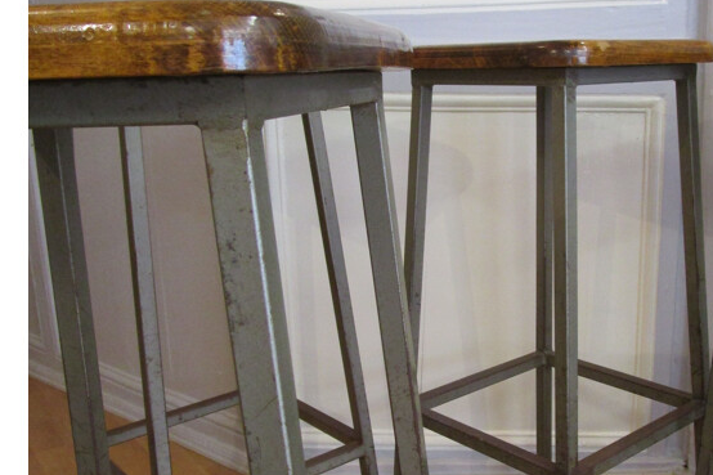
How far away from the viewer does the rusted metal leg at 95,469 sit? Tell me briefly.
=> 1.19 m, roughly.
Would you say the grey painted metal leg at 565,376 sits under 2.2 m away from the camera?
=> Yep
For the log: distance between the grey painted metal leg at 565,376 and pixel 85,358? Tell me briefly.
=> 0.50 m
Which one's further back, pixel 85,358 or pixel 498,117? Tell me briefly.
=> My answer is pixel 498,117.
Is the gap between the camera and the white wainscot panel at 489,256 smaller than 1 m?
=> Nope
